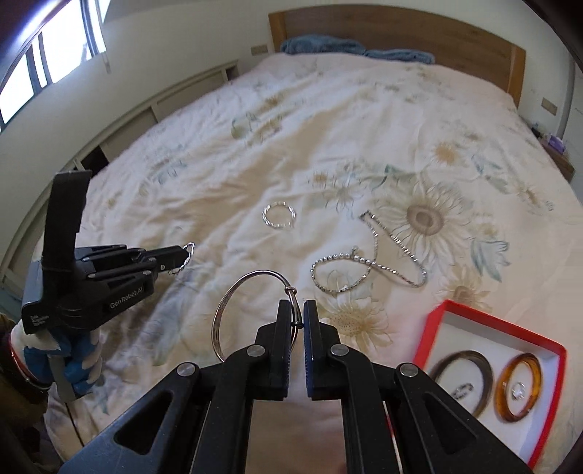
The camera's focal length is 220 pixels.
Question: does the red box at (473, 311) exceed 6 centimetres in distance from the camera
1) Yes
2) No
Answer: 1) Yes

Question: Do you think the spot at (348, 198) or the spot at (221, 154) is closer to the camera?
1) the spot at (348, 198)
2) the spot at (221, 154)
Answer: 1) the spot at (348, 198)

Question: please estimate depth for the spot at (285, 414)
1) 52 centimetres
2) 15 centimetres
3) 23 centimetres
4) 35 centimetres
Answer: 2) 15 centimetres

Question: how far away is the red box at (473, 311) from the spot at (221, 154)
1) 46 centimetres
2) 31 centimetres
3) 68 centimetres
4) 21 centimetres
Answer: 1) 46 centimetres

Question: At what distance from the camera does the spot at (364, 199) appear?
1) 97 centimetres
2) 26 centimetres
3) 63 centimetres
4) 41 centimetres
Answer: 2) 26 centimetres

